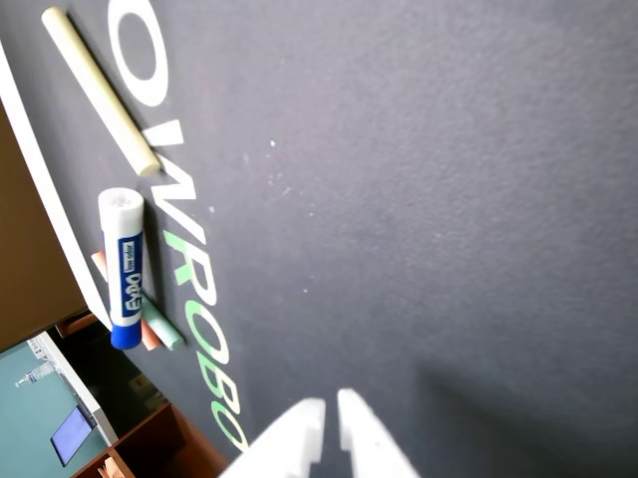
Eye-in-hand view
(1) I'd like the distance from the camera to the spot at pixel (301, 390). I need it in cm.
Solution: 14.2 cm
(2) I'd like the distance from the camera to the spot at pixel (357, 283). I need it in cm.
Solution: 9.6 cm
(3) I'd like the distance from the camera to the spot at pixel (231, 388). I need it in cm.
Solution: 19.4 cm
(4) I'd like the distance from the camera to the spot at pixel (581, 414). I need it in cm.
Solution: 6.9 cm
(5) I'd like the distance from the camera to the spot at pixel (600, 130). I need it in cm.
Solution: 5.1 cm
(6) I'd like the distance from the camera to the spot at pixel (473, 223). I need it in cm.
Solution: 6.8 cm
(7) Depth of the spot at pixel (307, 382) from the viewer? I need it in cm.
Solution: 13.6 cm
